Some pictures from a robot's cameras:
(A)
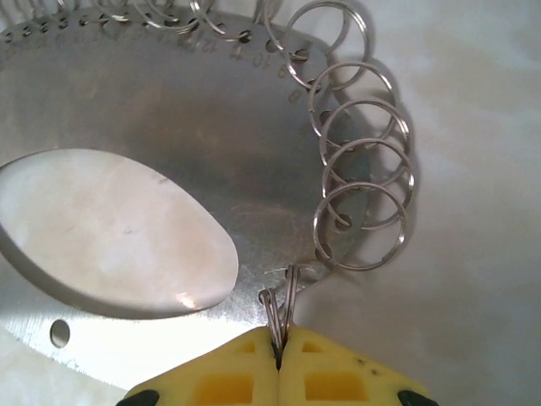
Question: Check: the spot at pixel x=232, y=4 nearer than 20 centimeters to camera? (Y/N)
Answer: Y

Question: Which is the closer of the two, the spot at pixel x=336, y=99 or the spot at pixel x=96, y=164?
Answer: the spot at pixel x=336, y=99

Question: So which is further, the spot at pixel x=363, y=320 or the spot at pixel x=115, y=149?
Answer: the spot at pixel x=115, y=149

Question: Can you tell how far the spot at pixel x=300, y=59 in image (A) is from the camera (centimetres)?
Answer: 10.4 centimeters

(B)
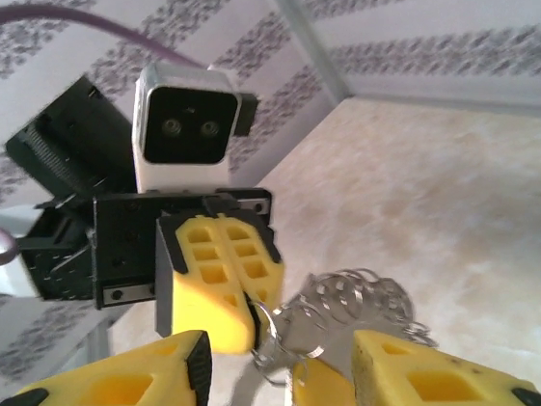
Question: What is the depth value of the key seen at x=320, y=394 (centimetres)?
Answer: 14.7 centimeters

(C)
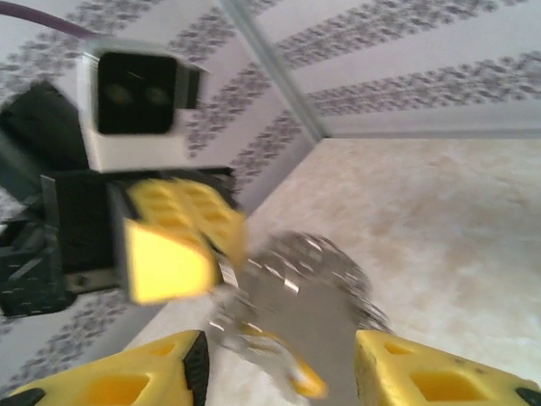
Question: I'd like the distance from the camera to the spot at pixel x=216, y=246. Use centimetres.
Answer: 14.5 centimeters

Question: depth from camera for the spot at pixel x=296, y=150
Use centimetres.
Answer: 93.5 centimeters

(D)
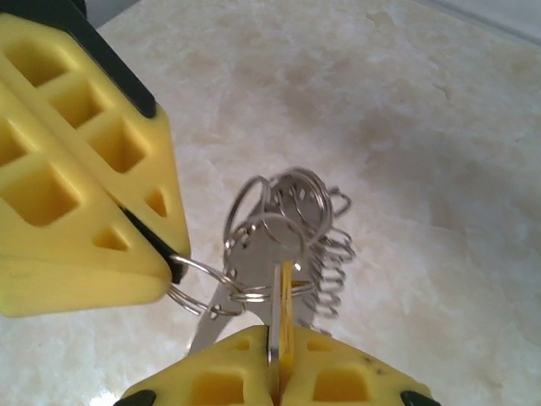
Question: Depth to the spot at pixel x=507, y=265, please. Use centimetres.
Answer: 33.1 centimeters

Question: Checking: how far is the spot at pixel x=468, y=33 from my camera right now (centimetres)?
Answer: 47.3 centimeters

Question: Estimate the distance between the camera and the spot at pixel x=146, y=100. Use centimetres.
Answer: 9.2 centimeters

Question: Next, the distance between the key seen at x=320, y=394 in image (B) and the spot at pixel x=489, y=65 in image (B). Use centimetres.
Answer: 54.7 centimeters

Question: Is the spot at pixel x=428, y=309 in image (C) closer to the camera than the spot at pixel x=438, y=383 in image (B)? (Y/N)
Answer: N

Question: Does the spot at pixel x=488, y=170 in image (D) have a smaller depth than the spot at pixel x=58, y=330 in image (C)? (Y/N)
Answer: Y

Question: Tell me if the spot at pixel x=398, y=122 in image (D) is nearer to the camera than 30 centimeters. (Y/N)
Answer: N

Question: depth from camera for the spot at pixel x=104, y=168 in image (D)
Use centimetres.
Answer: 8.0 centimeters

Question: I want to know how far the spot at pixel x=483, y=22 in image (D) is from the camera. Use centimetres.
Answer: 48.6 centimeters

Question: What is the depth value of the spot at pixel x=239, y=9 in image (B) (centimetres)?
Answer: 75.0 centimeters

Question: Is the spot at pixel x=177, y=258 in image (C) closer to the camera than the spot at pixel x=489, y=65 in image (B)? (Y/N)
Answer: Y

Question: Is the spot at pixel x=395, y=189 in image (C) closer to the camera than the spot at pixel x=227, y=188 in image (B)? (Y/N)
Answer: N

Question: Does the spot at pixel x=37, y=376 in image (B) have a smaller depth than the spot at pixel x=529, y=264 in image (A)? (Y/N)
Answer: N

